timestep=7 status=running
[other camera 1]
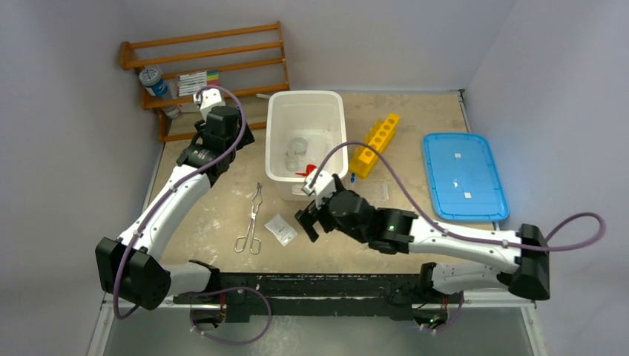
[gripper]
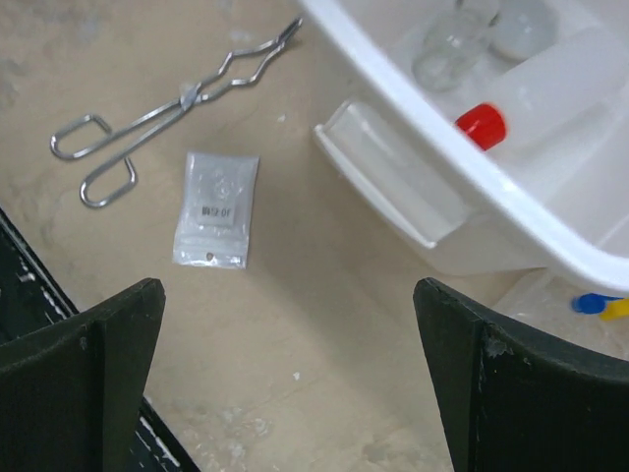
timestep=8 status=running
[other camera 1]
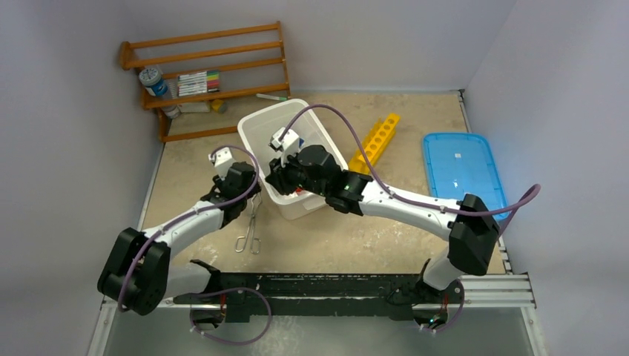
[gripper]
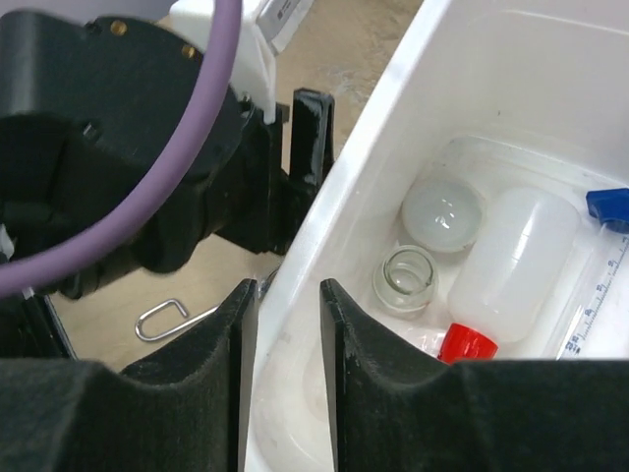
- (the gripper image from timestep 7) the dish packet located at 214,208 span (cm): 9.2
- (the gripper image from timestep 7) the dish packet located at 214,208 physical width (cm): 5.7
